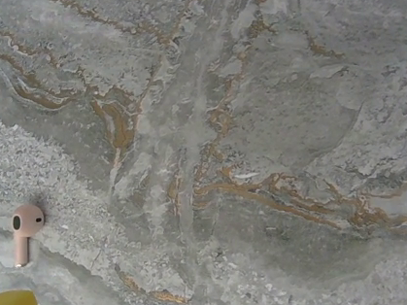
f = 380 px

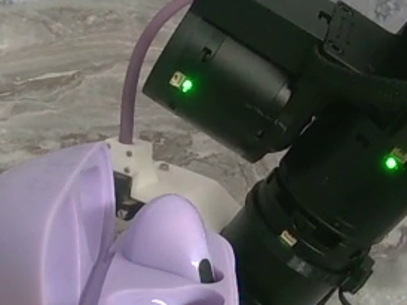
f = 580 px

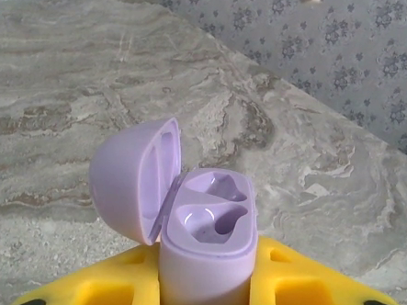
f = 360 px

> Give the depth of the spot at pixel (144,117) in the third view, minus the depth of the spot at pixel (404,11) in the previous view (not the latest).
-40.2 cm
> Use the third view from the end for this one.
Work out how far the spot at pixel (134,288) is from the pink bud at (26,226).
roughly 6.1 cm
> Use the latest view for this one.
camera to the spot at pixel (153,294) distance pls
roughly 6.7 cm
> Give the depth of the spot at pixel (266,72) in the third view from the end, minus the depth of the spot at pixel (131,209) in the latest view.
10.1 cm
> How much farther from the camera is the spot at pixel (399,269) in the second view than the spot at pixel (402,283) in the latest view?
10.5 cm
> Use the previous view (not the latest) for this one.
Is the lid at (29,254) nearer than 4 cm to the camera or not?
no
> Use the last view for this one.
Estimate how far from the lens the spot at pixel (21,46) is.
roughly 44.7 cm
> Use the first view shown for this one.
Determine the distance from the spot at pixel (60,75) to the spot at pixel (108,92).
roughly 2.8 cm
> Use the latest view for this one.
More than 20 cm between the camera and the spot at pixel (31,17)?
yes
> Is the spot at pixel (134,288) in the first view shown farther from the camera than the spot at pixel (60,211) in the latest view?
no
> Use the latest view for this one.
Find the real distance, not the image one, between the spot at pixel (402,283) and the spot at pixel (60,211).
roughly 34.7 cm
